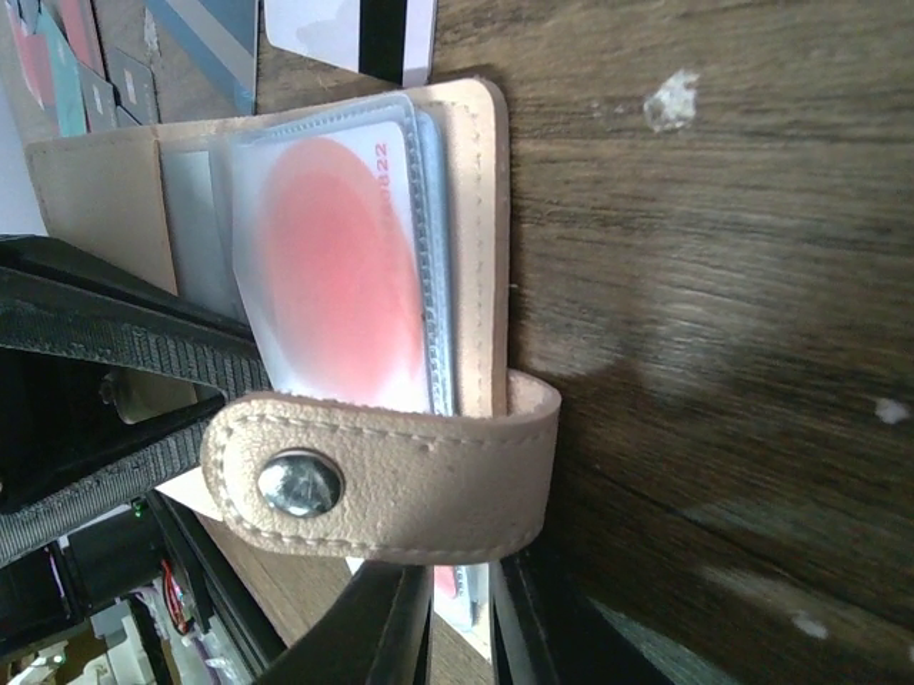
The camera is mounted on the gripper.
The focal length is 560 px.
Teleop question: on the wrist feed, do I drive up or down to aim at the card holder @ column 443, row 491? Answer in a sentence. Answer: Seen from the hand camera, aiming at the card holder @ column 443, row 491 calls for a shift up.
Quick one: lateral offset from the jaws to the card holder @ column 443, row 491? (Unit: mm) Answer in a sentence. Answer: Compared with the fingertips, the card holder @ column 443, row 491 sits off to the side by 3 millimetres to the left.
